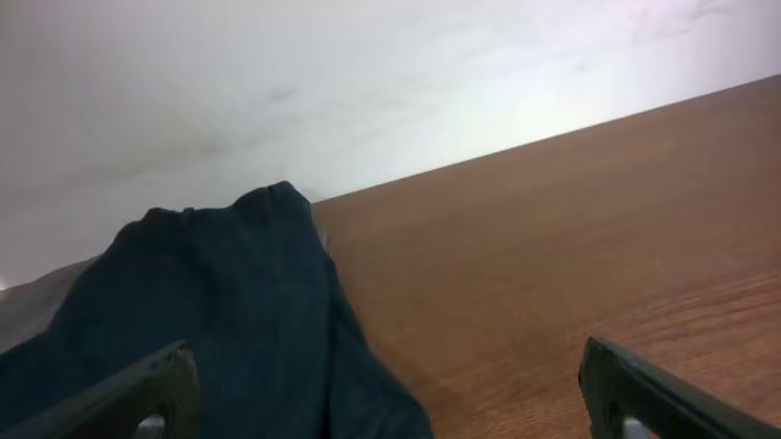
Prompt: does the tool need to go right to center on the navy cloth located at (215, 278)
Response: no

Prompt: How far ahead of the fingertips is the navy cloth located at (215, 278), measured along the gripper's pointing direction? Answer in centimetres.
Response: Roughly 23.9 centimetres.

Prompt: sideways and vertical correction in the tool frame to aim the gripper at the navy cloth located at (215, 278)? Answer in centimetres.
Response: 16.7 centimetres left, 14.1 centimetres down.

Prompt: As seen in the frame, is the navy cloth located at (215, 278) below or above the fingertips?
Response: Above.

